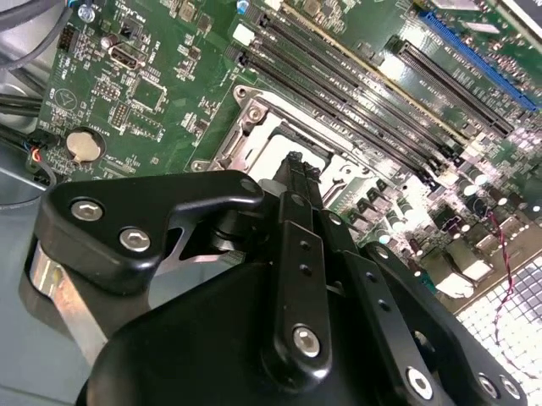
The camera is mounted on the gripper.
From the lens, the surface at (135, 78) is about 0.188 m away.
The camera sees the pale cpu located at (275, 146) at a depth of 0.202 m.
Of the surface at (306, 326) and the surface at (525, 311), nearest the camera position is the surface at (306, 326).
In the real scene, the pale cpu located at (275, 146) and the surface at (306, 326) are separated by 0.148 m, point to point.
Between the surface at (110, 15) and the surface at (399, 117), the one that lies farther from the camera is the surface at (399, 117).
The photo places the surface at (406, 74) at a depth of 0.188 m.
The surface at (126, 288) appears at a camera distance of 0.070 m.
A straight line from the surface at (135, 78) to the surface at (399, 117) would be 0.154 m long.
